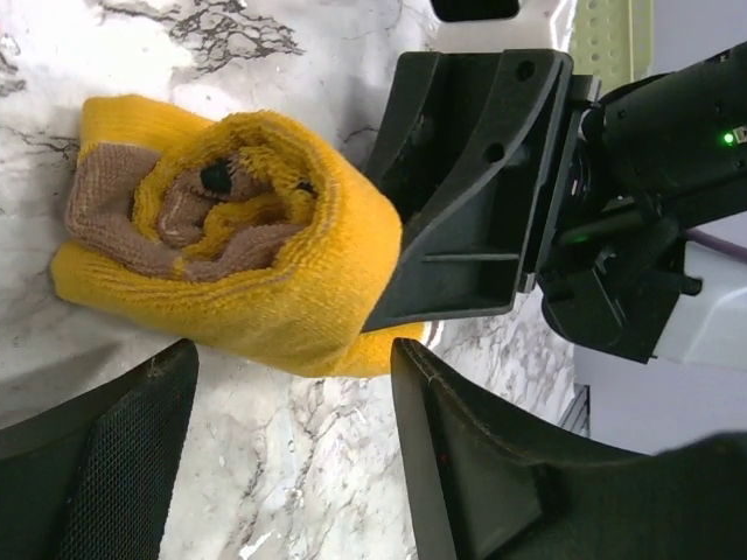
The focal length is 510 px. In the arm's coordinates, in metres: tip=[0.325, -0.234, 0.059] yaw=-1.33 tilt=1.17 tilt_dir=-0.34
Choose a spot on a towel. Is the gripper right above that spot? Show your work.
Towel: at (231, 247)
Spot straight below the gripper: (292, 349)
Offset right in the image ≈ -0.030 m
Offset up in the image ≈ 0.028 m
Image right, in the arm's axes = (cos(yaw), sin(yaw)) = (cos(-1.33), sin(-1.33)) = (0.238, -0.971)
Image up, in the arm's axes = (-sin(yaw), cos(yaw)) = (0.971, 0.238)
Move = offset right × image right + offset up × image up = -0.030 × (0.238, -0.971) + 0.028 × (0.971, 0.238) = (0.020, 0.036) m
Target = tip + move = (0.325, -0.234) + (0.020, 0.036) = (0.345, -0.198) m
Distance to move = √(0.020² + 0.036²) = 0.041 m
Lined up (within 0.02 m)? 0.041 ≥ 0.02, so no
